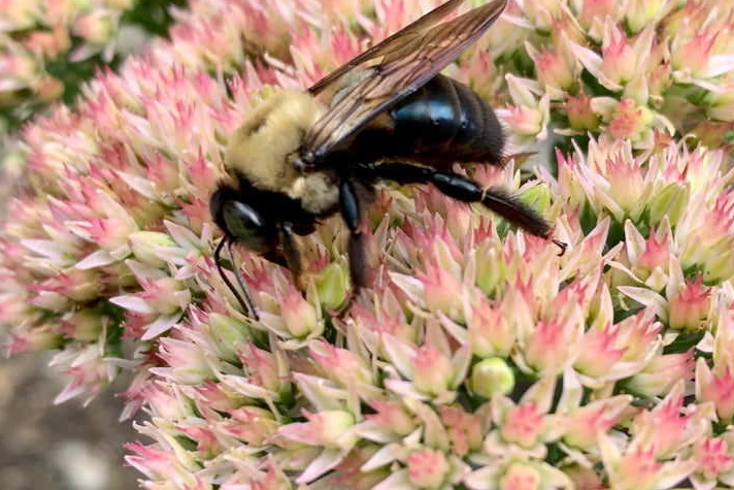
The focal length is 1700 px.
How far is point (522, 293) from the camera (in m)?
0.112
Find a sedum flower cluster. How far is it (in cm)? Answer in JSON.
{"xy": [464, 314], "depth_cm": 11.1}
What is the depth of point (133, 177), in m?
0.125
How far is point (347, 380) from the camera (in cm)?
11.0
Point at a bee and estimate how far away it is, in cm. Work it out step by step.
Location: (361, 148)
Opposite edges: (218, 248), (504, 4)
Size in the image = √((504 - 218)² + (248 - 4)²) = 376 px
True size ≈ 2.6 cm
Distance from the camera = focal length · true size / size in the image = 1700 · 2.6 / 376 = 11.8 cm
